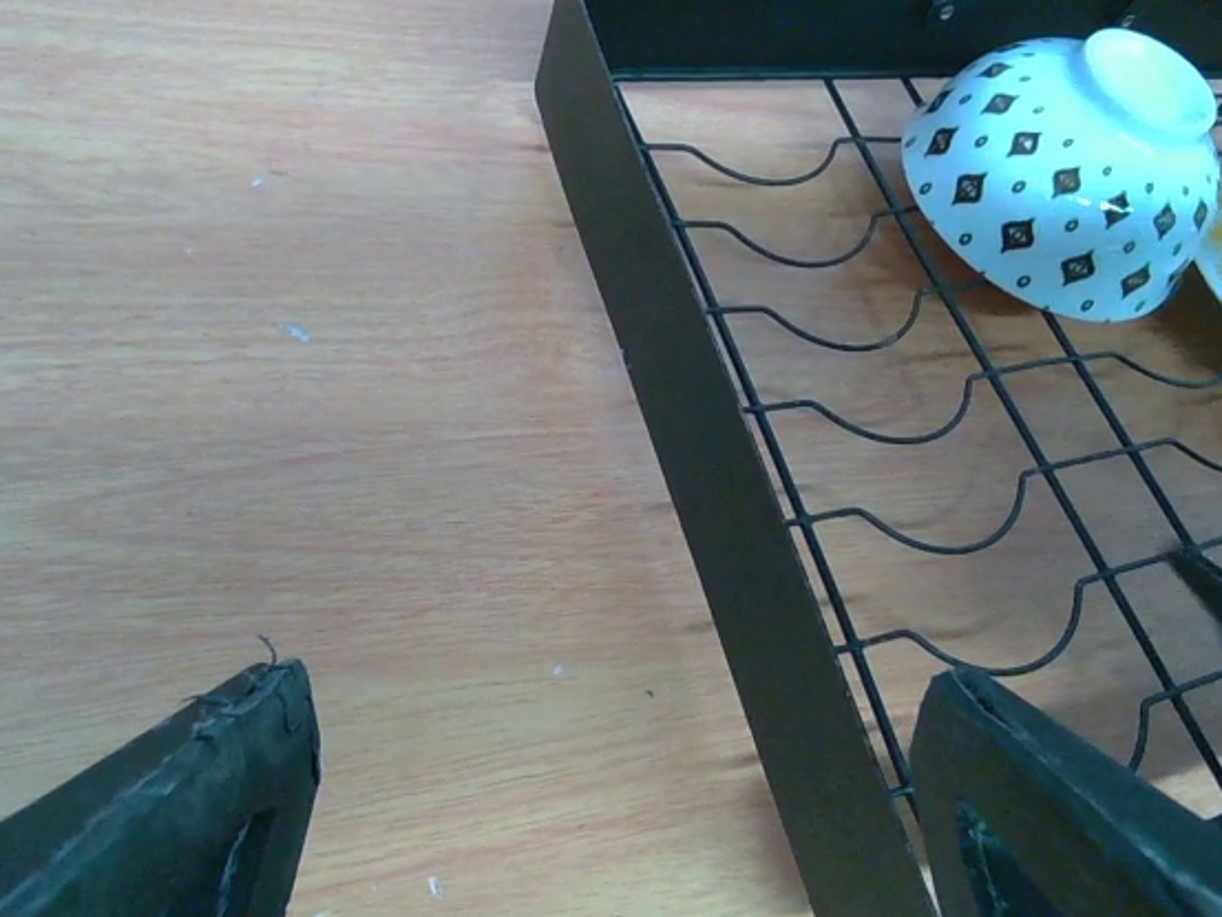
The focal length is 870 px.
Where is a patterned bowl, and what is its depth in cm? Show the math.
Position in the image: (1064, 160)
Edge pixels: (947, 85), (1201, 237)
Apparent span = √((1201 − 947)² + (237 − 85)²) = 296 px
Actual span ≈ 10.0 cm
Depth = focal length × actual span / apparent span = 870 × 10.0 / 296 = 29.4 cm
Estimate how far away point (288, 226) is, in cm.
27.4
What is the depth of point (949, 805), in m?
0.09
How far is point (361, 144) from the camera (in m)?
0.30
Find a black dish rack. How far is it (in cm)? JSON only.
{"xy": [851, 29], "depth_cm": 32.4}
